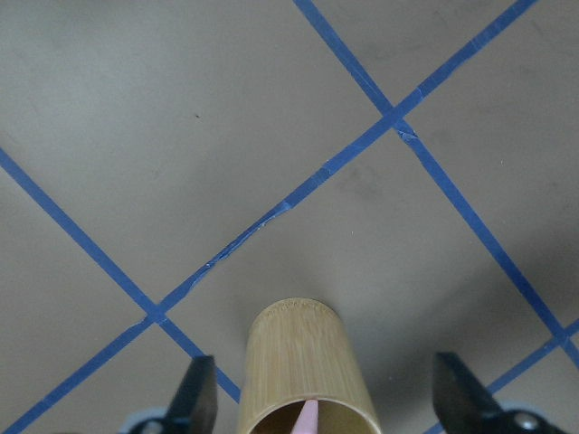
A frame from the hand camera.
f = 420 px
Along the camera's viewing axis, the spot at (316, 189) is 32 cm out.
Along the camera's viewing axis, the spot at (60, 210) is 31 cm out.
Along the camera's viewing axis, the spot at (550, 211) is 33 cm out.
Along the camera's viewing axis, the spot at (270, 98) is 30 cm out.
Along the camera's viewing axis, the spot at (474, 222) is 33 cm out.
